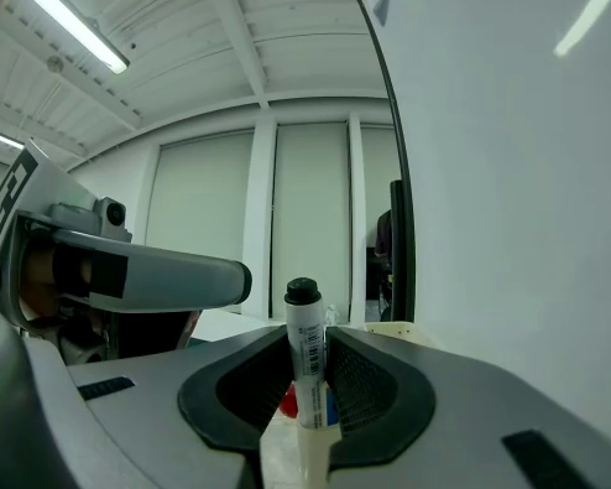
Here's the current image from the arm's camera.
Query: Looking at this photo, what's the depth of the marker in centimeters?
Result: 8.9 cm
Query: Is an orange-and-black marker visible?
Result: no
